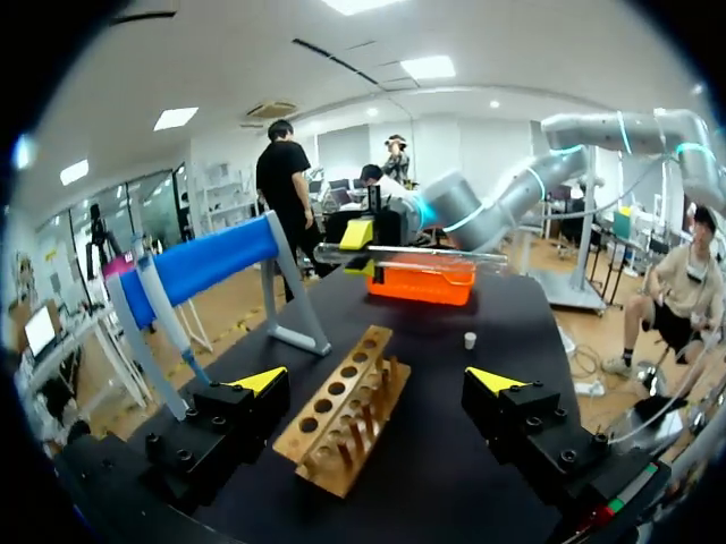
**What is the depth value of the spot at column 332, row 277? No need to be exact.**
Approximately 79 centimeters

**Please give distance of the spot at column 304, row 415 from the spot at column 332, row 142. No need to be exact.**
Approximately 632 centimeters

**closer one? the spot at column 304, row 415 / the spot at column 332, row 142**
The spot at column 304, row 415

